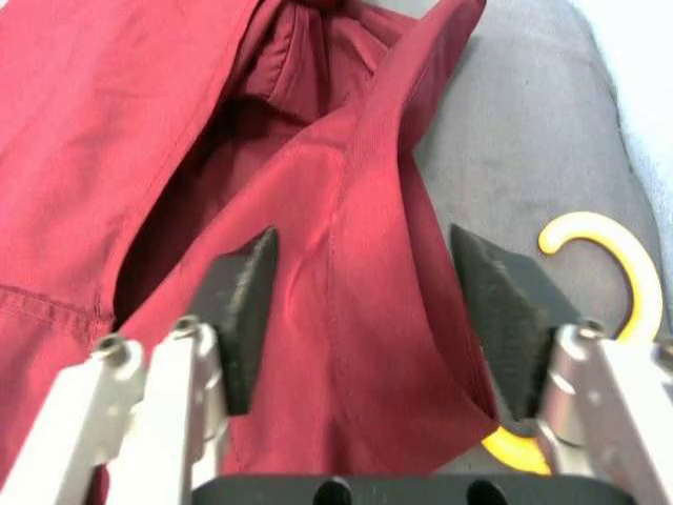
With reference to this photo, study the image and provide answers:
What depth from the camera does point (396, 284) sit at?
127 mm

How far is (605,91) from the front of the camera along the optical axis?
0.231m

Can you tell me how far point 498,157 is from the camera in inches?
8.95

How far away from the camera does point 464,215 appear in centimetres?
21.4

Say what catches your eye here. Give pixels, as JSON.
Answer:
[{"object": "yellow hanger hook", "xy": [628, 265]}]

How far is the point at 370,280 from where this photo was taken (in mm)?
130

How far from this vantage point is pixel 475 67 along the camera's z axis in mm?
249
